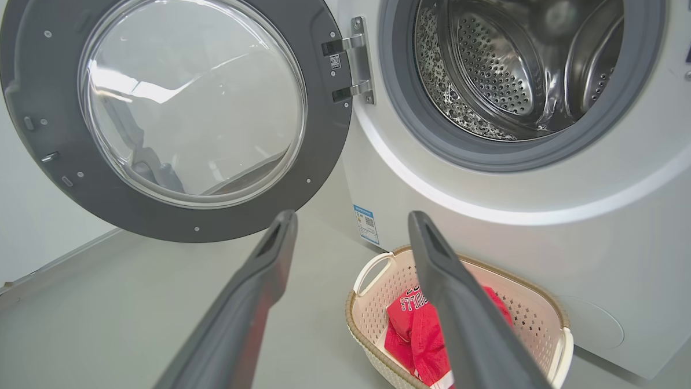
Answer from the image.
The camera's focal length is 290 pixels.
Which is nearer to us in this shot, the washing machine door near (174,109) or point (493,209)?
washing machine door near (174,109)

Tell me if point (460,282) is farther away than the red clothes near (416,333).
Nope.

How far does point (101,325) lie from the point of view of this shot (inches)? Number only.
27.9

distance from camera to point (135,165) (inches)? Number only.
15.0

